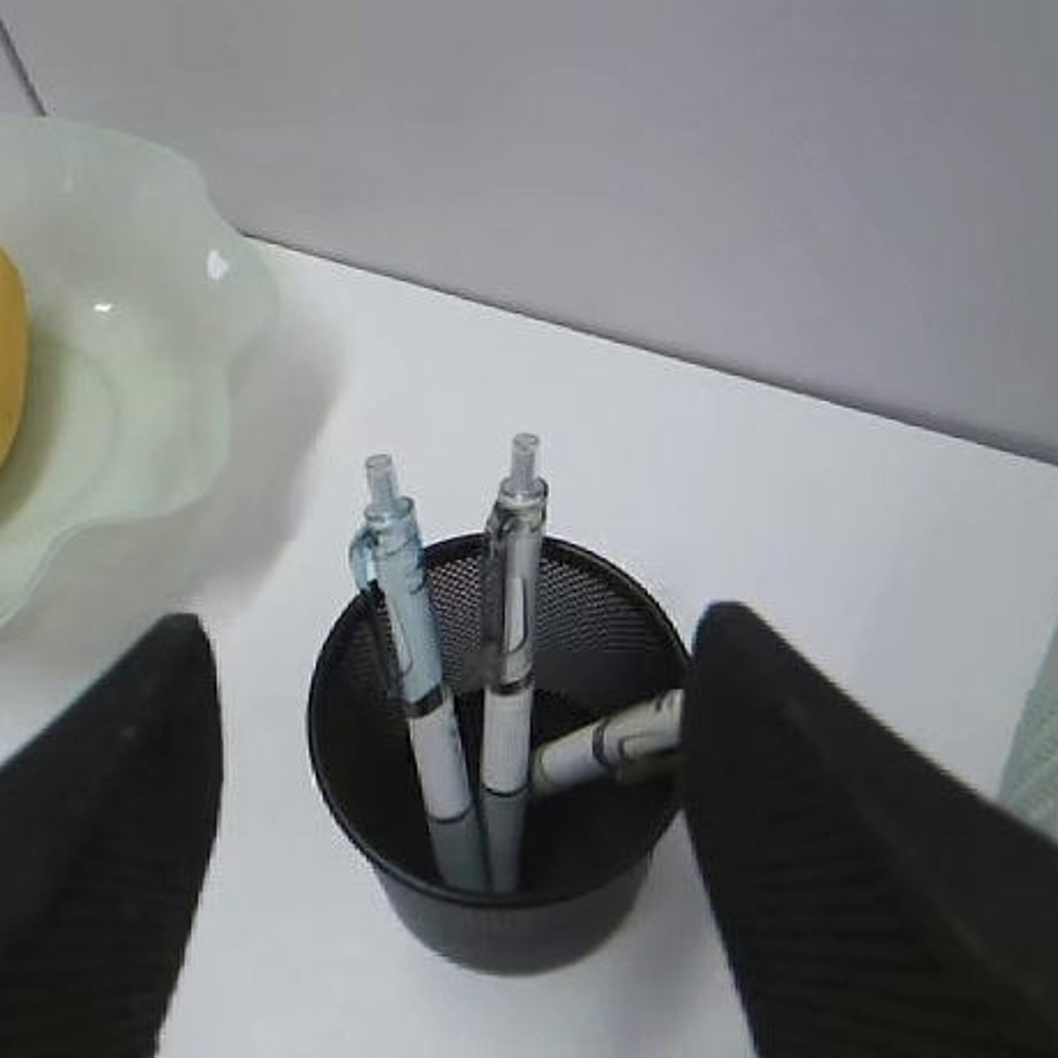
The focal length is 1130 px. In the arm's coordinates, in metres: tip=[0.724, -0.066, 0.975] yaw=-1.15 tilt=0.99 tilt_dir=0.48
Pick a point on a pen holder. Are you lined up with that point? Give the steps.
Pen holder: at (611, 653)
Going straight down, the gripper lands at: (505, 924)
Offset right in the image ≈ 0.027 m
Offset up in the image ≈ 0.059 m
Image right, in the arm's axes = (cos(yaw), sin(yaw)) = (cos(-1.15), sin(-1.15)) = (0.408, -0.913)
Image up, in the arm's axes = (-sin(yaw), cos(yaw)) = (0.913, 0.408)
Move = offset right × image right + offset up × image up = 0.027 × (0.408, -0.913) + 0.059 × (0.913, 0.408) = (0.065, -0.001) m
New position = tip + move = (0.724, -0.066) + (0.065, -0.001) = (0.789, -0.067) m
Distance to move = √(0.065² + (-0.001)²) = 0.065 m
Lined up (within 0.02 m)? 0.065 ≥ 0.02, so no
